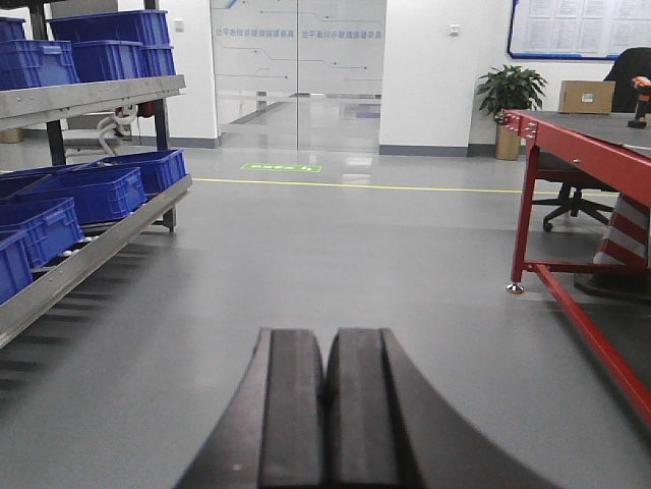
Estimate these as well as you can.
Q1. How far is the spot at pixel 595,447 from the spot at pixel 217,311, in metres? Answer in JSON.
A1. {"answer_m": 1.40}

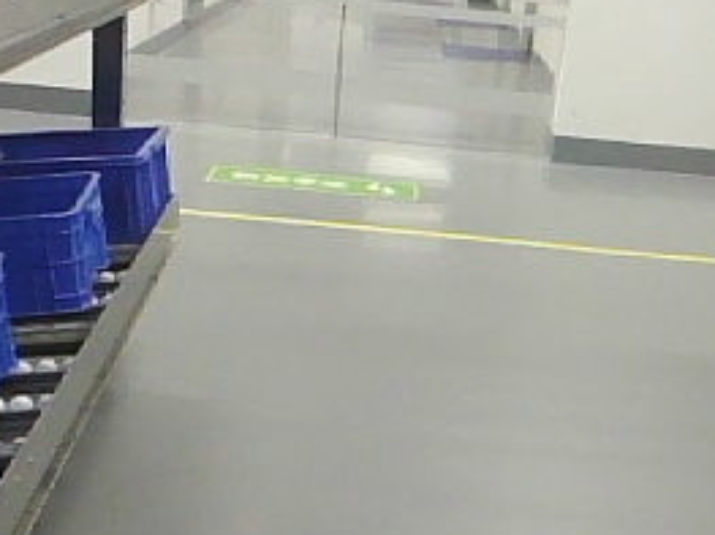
Q2. How far is the spot at pixel 240,365 from the spot at pixel 129,373, in metres? Answer in JSON.
A2. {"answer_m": 0.24}

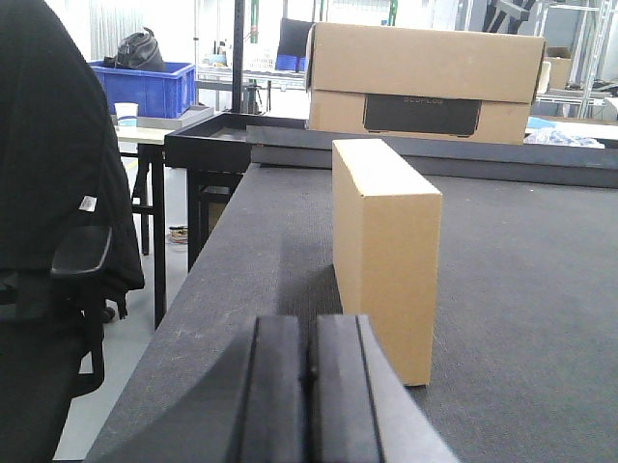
Q3. How far is the spot at pixel 370,151 from the spot at pixel 121,75, in metres? Answer in JSON.
A3. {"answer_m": 1.34}

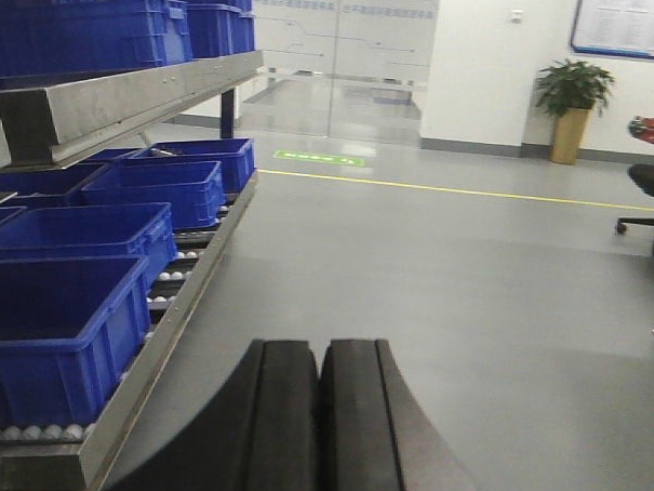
Q4. How far is the spot at pixel 551,410 from the spot at pixel 304,312, in metres? Answer in JSON.
A4. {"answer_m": 0.88}

